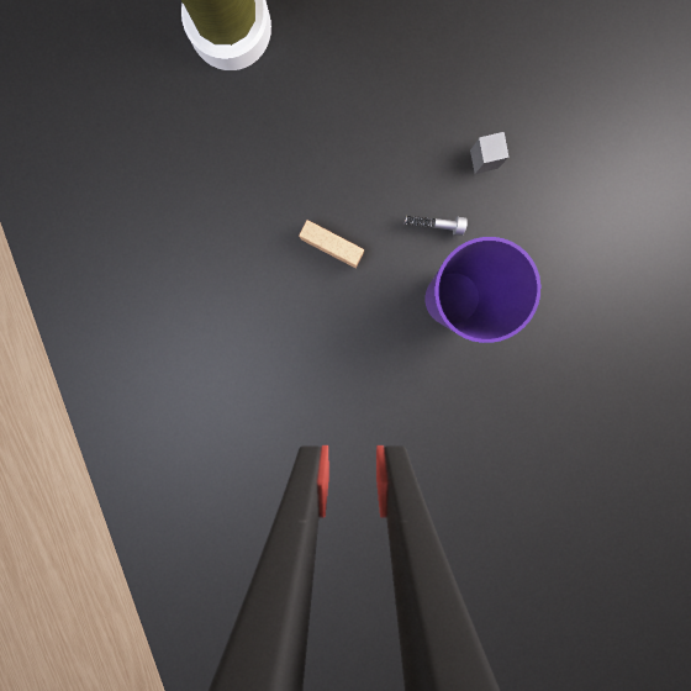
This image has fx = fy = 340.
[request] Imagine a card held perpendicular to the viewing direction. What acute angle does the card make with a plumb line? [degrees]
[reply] 86 deg
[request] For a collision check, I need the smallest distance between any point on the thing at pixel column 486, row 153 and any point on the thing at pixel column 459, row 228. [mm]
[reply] 52 millimeters
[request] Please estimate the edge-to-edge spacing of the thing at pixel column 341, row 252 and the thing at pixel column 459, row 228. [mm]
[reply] 54 millimeters
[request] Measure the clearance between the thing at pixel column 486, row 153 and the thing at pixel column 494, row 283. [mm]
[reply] 103 millimeters
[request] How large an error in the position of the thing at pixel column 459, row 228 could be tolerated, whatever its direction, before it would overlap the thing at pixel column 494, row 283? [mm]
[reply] 35 millimeters
